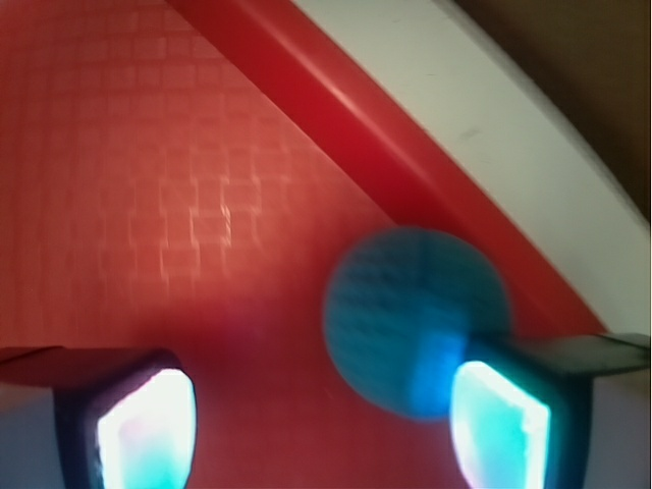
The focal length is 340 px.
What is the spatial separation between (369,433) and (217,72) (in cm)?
11.9

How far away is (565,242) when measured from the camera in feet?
0.38

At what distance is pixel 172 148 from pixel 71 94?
0.04 metres

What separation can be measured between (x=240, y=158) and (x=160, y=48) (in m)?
0.04

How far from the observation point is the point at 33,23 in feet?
0.30

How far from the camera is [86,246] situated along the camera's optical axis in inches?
3.72

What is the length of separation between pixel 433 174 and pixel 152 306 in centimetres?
8.7

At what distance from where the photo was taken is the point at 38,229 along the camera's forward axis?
93 millimetres

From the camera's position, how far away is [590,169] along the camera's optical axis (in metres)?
0.12

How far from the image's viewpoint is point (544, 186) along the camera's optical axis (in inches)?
4.48

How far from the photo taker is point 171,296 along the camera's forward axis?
0.319 ft

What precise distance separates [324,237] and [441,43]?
3.08 inches

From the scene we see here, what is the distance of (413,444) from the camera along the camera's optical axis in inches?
4.11

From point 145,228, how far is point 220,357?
0.04 meters

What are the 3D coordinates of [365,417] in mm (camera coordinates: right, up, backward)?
(17, -52, -103)

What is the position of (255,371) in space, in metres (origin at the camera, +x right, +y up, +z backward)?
(-0.016, -0.036, -0.100)

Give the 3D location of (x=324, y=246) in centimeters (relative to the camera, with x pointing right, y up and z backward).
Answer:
(0.4, 0.1, -10.1)

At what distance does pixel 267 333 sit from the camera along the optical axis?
3.93 inches
